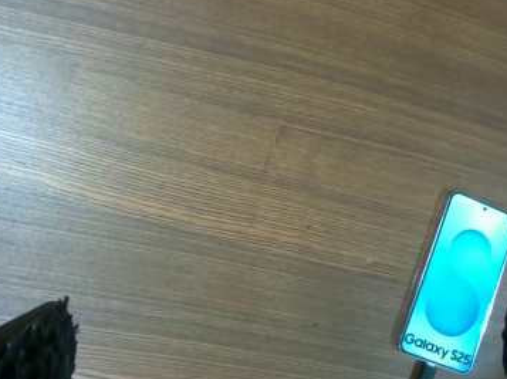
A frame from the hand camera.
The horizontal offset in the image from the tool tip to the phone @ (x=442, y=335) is 12.3 cm to the right.
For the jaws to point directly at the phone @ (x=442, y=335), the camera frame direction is down.
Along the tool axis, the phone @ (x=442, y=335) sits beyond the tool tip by 22.0 cm.
